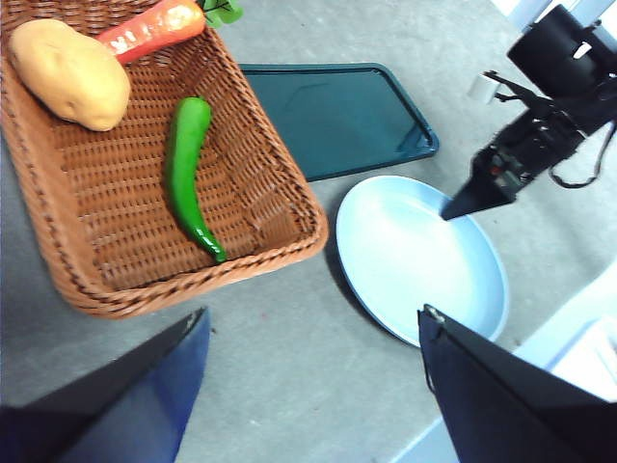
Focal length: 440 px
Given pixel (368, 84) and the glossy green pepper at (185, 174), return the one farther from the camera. Pixel (368, 84).
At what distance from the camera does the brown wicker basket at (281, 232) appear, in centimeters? 37.0 cm.
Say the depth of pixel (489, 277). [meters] 0.470 m.
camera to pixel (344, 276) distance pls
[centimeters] 41.2 cm.
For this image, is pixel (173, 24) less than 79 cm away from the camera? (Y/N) Y.
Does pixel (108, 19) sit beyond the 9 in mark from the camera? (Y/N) Y.
